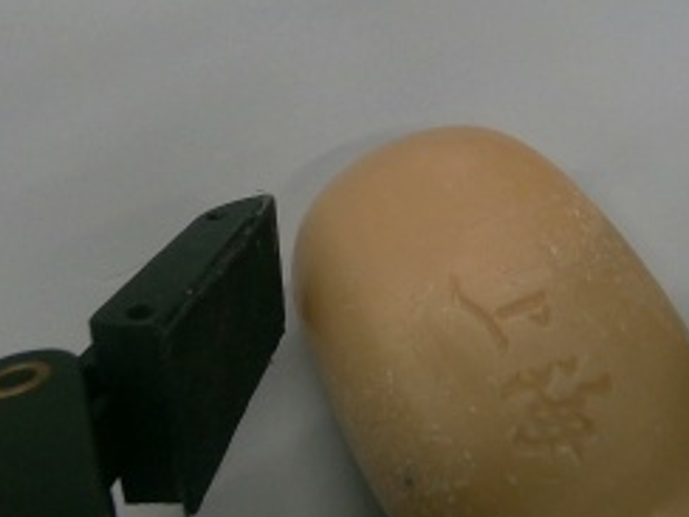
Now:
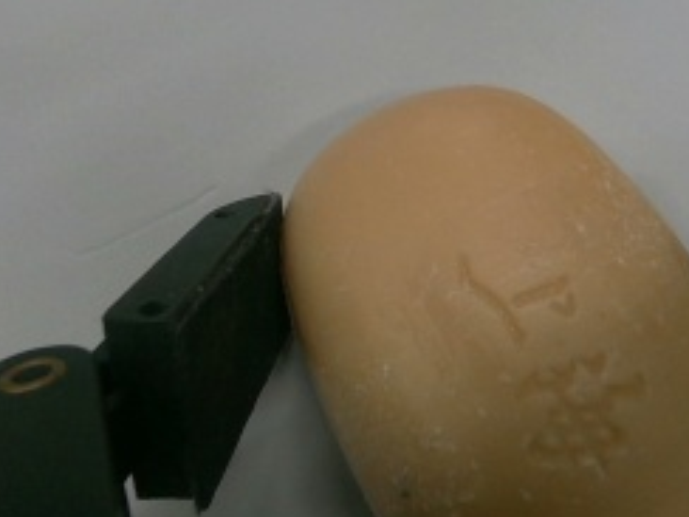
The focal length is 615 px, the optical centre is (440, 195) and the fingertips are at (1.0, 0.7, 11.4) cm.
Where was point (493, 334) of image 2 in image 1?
[481, 342]
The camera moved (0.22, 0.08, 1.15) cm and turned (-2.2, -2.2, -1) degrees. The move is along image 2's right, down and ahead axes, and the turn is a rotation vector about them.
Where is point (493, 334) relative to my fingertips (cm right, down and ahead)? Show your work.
In image 1: (481, 342)
Lens distortion: small
Corrected for the turn = (481, 342) rotated by (2.2, 2.2, 1) degrees = (502, 319)
Shift in y = 319 − 334 = -15 px
Pixels from centre = 319 − 195 = 124 px
Depth = (focal length × move down − pixels from centre × move ahead) / shift = (615 × 0.08 − 124 × 1.15) / (-15) = (49.2 − 142.6) / (-15) = -93.4 / (-15) = 6.2 cm
Right of the camera = (x − centre x) × depth / focal length = (493 − 440) × 6.2 / 615 = 0.5 cm
Down from the camera = (y − centre y) × depth / focal length = (334 − 195) × 6.2 / 615 = 1.4 cm
Offset = (right, down, depth) − fingertips = (0.5, 1.4, 6.2) − (1.0, 0.7, 11.4) = (-0.5, 0.7, -5.2) cm
Is that point where the fingertips would close? no
